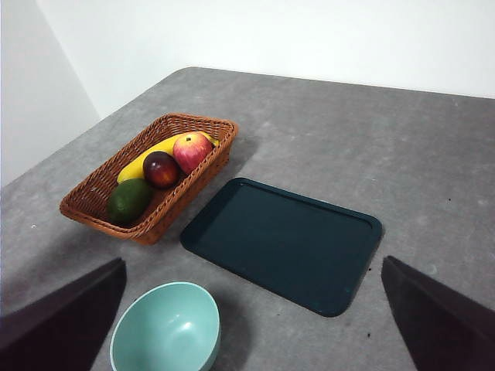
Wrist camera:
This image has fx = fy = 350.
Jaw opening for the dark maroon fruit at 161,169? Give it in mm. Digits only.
58
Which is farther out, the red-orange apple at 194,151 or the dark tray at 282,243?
red-orange apple
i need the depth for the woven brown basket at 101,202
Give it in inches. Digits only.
23.9
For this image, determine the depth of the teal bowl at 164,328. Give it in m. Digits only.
0.420
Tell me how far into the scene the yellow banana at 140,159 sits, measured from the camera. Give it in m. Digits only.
0.627
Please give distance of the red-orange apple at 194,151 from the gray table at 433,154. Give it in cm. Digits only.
39.4
